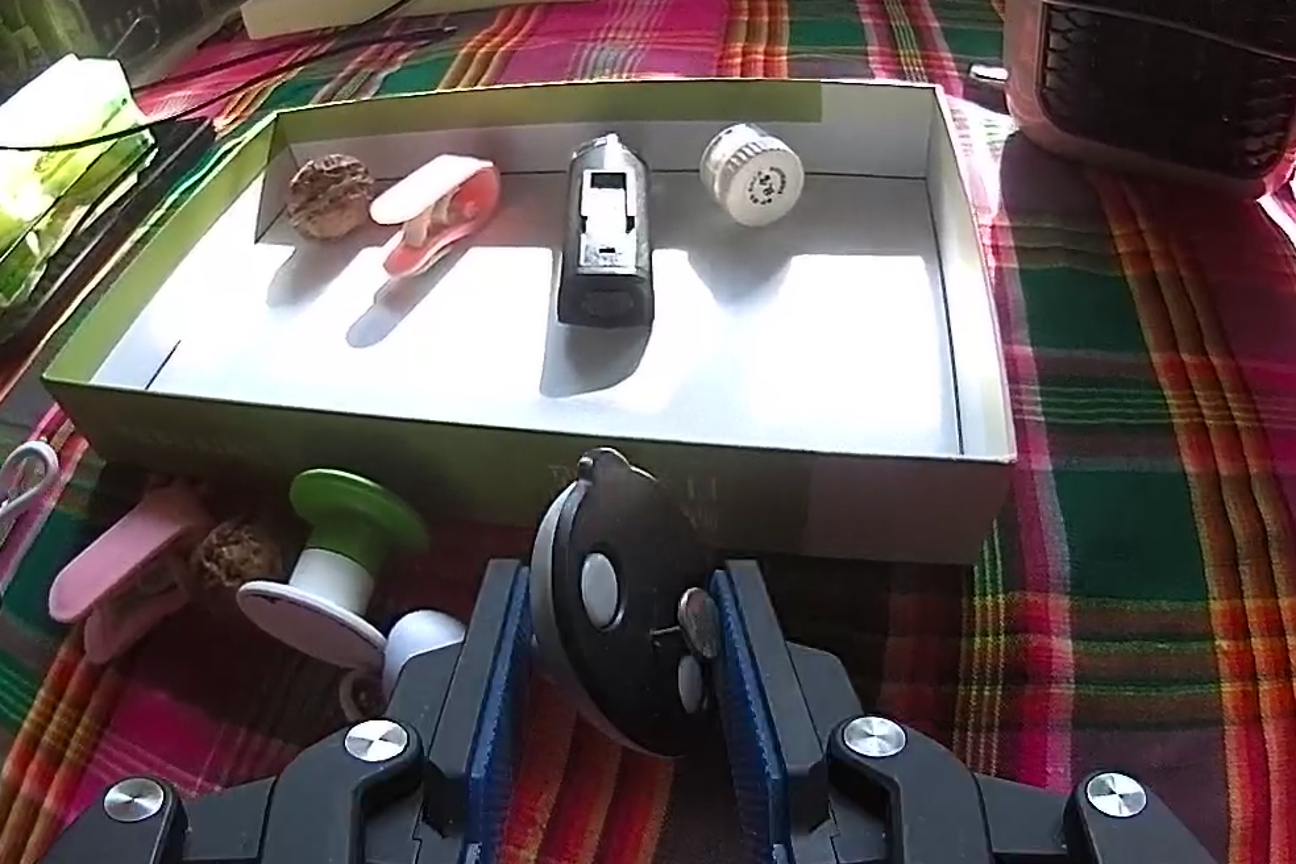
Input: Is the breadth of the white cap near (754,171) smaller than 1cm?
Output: no
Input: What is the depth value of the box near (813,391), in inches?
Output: ~7.7in
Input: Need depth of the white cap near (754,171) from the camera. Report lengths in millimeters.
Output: ~227mm
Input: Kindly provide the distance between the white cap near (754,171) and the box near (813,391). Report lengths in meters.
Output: ~0.071m
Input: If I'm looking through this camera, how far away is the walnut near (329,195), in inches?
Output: ~10.0in
